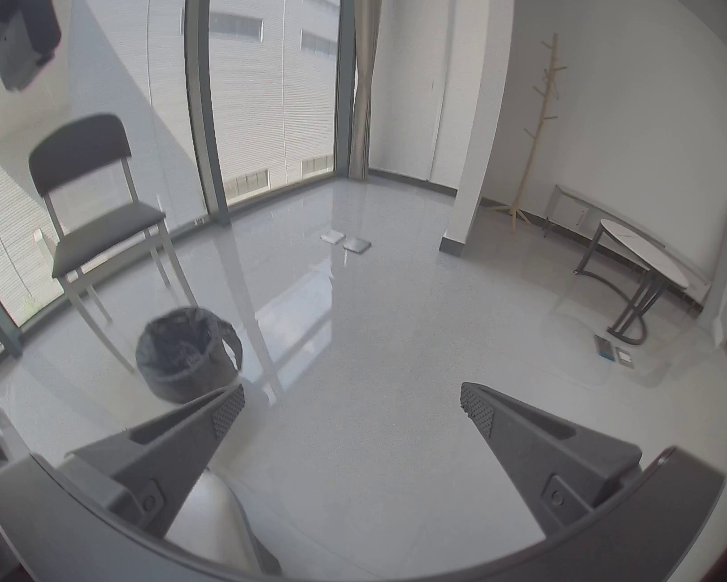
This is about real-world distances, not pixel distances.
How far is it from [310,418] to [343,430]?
0.094 m

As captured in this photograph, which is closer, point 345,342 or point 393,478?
point 393,478

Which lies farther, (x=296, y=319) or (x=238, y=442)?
(x=296, y=319)

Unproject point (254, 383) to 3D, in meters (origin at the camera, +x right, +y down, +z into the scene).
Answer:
(-0.303, 0.264, 0.588)

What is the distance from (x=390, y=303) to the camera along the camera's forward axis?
2.872 ft

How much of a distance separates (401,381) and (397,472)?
0.263 m

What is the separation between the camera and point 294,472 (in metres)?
0.480

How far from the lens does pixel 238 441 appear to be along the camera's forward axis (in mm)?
487

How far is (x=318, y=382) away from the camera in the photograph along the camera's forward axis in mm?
639

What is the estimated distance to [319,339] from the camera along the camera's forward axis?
0.722 metres

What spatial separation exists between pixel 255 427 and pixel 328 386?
22.9 centimetres

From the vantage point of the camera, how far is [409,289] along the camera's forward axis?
942 mm

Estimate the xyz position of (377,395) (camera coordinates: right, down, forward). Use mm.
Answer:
(43, 307, 655)

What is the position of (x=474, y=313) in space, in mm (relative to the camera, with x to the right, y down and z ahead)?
(471, 99, 938)

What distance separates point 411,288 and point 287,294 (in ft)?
1.616

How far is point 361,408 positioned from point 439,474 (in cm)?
29.5

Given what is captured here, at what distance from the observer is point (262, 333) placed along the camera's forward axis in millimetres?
686

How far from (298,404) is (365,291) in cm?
46.5

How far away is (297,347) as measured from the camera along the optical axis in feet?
2.253

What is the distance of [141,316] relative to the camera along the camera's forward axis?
576mm
